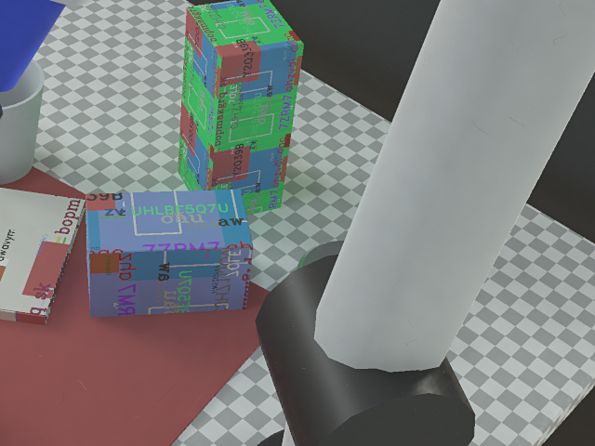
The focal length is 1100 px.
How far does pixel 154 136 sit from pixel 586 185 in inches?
16.24

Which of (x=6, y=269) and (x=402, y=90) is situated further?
(x=402, y=90)

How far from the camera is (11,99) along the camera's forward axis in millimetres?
989

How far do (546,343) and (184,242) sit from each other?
1.026 feet

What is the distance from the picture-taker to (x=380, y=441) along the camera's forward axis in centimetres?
60.2

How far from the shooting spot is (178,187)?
100.2 cm

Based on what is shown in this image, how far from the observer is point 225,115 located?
892 mm

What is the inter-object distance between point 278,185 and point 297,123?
0.136 meters

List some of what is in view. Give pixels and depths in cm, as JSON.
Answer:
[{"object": "box", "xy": [238, 100], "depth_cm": 88.8}]

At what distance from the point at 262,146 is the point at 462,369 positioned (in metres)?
0.250

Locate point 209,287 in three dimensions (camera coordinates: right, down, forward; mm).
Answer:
(-70, 51, 870)

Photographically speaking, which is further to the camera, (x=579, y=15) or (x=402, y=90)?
(x=402, y=90)

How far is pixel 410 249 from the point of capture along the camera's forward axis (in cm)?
53.9

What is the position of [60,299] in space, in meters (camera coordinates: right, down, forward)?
(-0.190, 0.062, 0.881)

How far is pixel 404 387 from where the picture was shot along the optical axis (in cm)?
58.3

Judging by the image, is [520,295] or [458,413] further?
[520,295]

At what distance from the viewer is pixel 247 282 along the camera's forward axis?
87.5 centimetres

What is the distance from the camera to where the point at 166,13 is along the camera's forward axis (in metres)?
1.212
